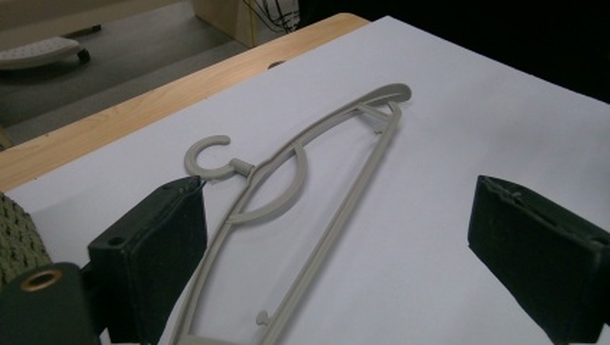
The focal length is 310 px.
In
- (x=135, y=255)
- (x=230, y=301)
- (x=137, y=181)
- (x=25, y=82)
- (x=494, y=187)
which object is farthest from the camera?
(x=25, y=82)

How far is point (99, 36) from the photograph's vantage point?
168.7cm

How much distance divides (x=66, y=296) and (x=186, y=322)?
194 mm

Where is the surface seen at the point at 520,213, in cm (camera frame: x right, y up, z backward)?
(5.2, -1.0, -7.5)

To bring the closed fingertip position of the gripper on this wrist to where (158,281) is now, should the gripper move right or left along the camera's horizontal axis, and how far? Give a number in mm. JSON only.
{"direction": "left", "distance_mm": 42}

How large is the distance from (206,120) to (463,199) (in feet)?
0.980

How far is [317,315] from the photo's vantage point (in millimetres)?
235

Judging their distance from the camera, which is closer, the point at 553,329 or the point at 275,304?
the point at 553,329

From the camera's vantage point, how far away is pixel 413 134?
0.372 metres

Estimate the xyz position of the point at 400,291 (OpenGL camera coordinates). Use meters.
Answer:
(0.076, -0.095, -0.249)

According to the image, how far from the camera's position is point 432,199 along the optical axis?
1.018 feet

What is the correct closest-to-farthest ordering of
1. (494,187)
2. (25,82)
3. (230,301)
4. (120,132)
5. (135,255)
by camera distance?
(135,255) → (494,187) → (230,301) → (120,132) → (25,82)

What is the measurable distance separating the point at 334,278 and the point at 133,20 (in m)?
2.112

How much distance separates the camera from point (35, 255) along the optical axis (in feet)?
0.771

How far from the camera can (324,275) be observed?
10.06 inches

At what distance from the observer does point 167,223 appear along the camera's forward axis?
0.239ft

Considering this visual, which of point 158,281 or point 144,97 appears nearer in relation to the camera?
point 158,281

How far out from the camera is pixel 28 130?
3.937 ft

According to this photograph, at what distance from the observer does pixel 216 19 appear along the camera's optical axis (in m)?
1.757

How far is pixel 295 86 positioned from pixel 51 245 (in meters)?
0.316

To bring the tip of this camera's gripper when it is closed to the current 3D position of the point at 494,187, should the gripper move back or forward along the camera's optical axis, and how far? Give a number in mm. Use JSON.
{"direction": "back", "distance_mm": 30}

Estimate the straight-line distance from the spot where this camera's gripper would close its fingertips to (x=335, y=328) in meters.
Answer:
0.159

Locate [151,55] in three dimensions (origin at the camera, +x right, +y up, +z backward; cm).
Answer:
(-78.0, 59.4, -157.5)

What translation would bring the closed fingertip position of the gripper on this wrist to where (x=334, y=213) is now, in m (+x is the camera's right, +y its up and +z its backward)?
(0.018, -0.031, -0.182)

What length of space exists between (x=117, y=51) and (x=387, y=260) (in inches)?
71.76

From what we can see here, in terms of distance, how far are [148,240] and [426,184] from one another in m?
0.301

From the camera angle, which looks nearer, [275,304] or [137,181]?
[275,304]
